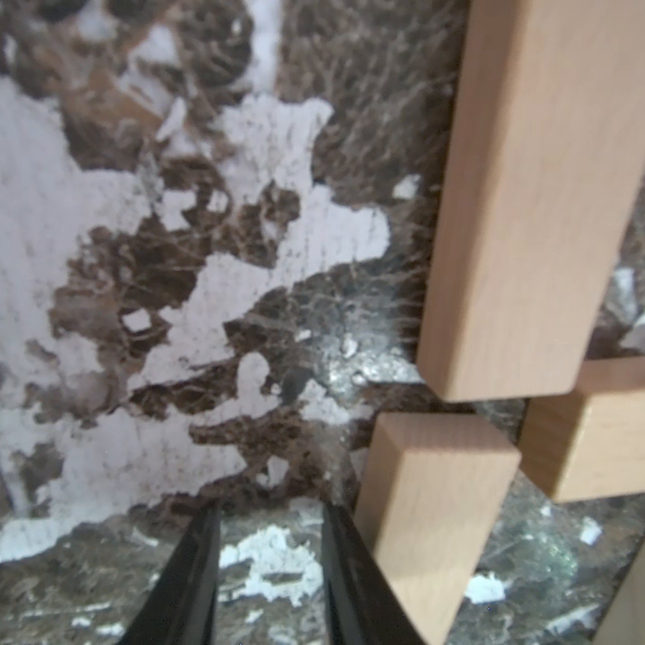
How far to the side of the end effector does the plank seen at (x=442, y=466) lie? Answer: Just about 3.7 centimetres to the right.
